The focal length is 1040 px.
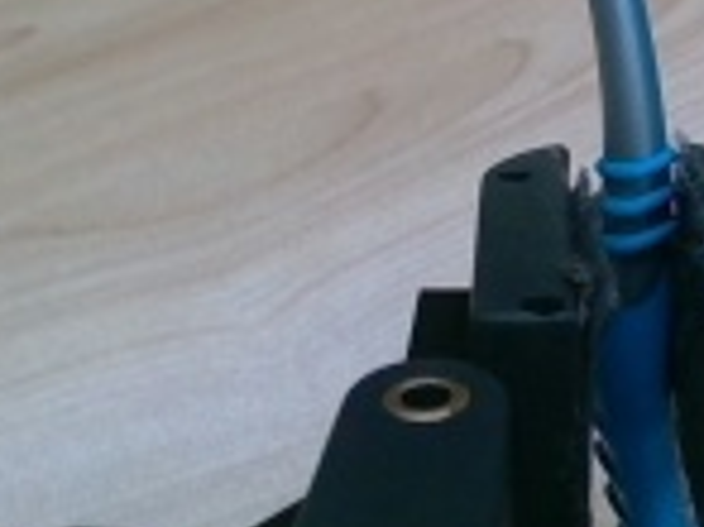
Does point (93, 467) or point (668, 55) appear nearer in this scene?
point (93, 467)

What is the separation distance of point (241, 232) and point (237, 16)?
6.6 cm

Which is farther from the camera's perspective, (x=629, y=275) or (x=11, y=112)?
(x=11, y=112)

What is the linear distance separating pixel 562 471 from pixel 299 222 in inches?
7.04

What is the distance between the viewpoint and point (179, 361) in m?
0.24

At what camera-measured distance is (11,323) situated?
249 millimetres

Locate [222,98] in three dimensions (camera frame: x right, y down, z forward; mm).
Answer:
(-32, -43, 272)

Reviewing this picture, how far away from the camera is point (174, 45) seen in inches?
11.05

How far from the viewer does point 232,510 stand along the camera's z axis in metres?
0.22

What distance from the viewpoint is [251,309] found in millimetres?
245

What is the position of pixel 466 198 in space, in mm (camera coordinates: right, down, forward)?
(28, -16, 253)

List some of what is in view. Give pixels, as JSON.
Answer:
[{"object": "toothbrush", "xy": [610, 55]}]

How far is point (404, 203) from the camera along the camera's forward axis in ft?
0.83

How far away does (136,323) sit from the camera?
246 millimetres

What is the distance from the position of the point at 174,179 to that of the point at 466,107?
0.07m

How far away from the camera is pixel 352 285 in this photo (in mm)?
245

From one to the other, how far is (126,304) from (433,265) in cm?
7.0

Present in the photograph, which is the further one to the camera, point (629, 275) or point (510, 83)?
point (510, 83)
